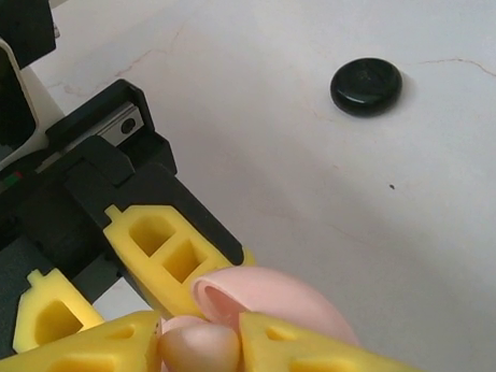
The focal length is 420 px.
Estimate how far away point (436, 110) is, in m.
0.291
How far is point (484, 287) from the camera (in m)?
0.222
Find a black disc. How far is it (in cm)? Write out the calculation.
Pixel: (367, 84)
Endpoints: (330, 87), (401, 87)
Size in pixels = 401 − 330 = 71 px
True size ≈ 4.8 cm
Depth = focal length × true size / size in pixels = 420 × 4.8 / 71 = 28.4 cm
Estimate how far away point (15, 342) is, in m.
0.101
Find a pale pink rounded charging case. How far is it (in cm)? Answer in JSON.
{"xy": [226, 292], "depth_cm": 9.3}
